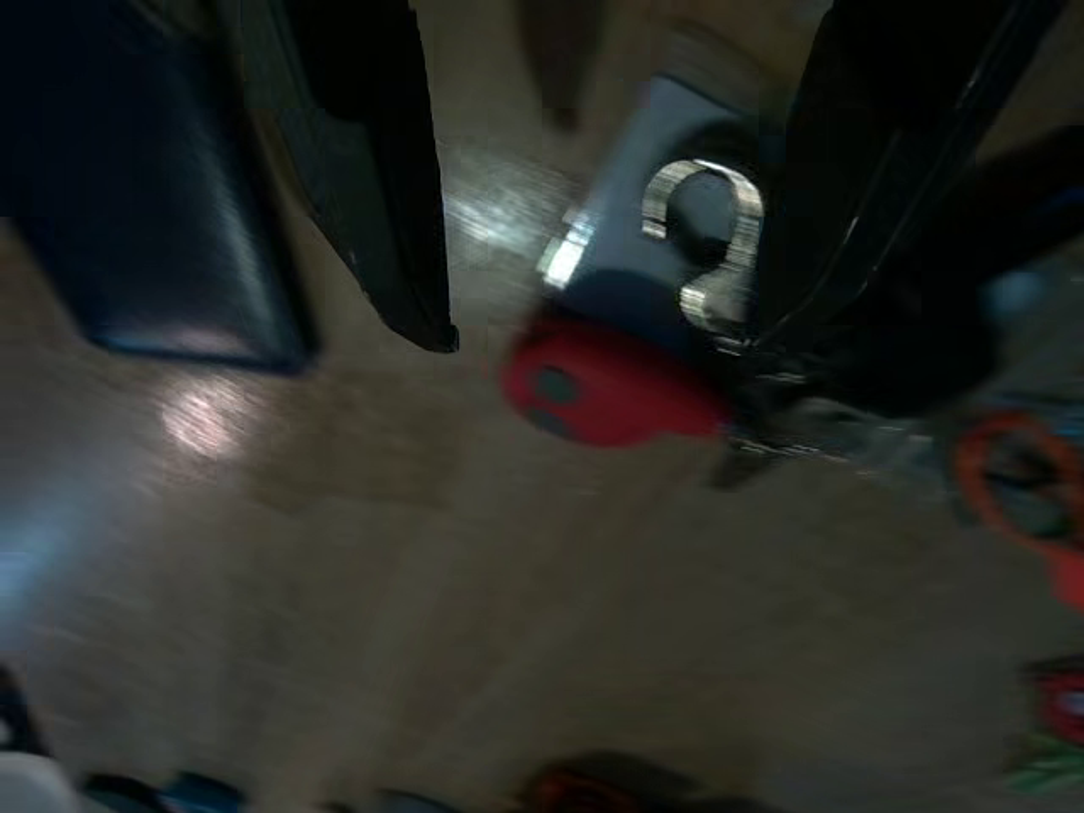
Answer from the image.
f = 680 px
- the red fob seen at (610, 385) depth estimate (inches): 6
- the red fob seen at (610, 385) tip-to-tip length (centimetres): 5
